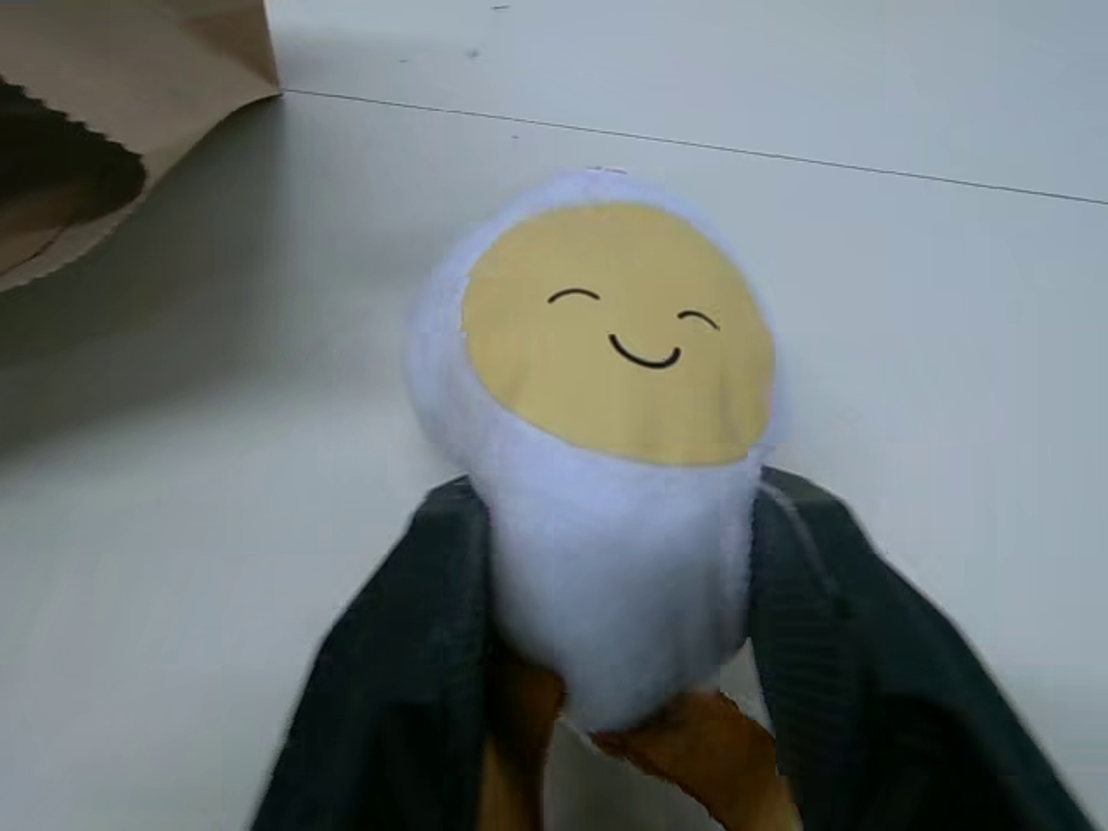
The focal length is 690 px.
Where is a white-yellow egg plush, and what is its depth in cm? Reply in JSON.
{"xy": [591, 362], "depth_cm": 8.4}
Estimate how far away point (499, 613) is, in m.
0.078
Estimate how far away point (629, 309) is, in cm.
8.9
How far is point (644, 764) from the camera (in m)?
0.082
